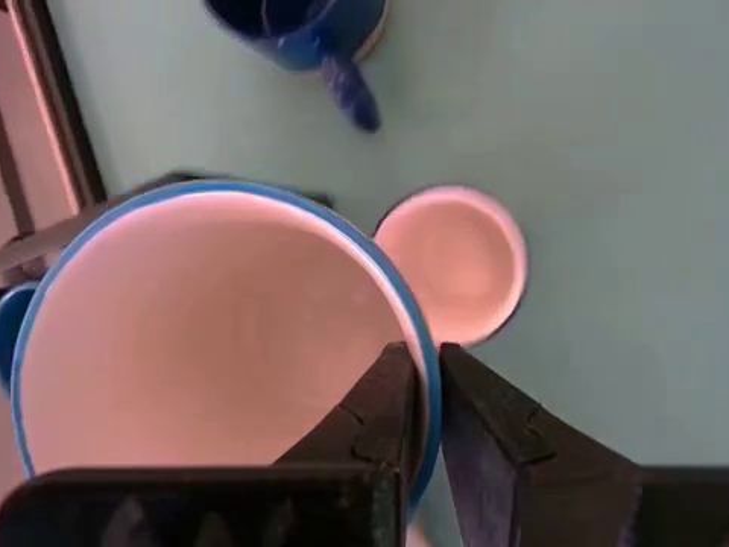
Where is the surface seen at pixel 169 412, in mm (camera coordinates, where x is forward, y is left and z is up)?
(132, 52, -37)

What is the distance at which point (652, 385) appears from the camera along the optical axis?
12.81 inches

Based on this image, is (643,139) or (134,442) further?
(643,139)

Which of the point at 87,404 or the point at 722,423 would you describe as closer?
the point at 87,404

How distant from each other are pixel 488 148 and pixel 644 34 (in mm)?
118

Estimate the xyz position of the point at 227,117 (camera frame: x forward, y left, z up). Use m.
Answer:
(0.401, 0.111, 0.126)

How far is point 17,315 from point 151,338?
21.6cm

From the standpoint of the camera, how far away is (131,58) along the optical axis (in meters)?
0.424

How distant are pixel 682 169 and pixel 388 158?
19.6 centimetres

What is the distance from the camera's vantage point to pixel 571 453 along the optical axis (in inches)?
2.36

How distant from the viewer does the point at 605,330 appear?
33.1cm

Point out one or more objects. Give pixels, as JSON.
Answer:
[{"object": "flowered mug", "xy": [450, 274]}]

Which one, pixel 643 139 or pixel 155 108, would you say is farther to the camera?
pixel 155 108

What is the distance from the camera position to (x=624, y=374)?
1.083 feet

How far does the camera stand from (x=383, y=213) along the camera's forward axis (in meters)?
0.370

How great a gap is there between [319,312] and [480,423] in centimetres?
7.9

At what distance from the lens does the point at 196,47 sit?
0.404 m

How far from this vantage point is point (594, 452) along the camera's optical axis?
0.061 metres
